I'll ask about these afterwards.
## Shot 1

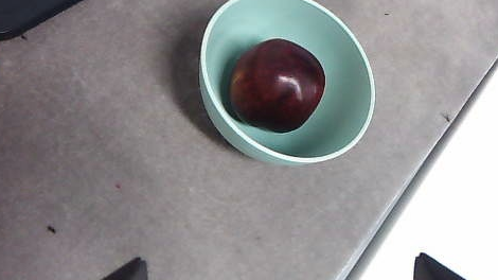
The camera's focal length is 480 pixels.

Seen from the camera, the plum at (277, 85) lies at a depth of 29.5 cm.
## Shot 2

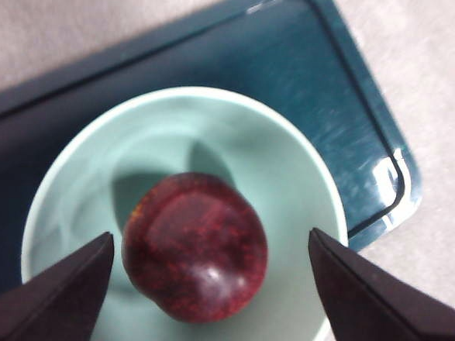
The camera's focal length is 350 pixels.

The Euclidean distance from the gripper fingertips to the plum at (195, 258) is 1.2 cm.
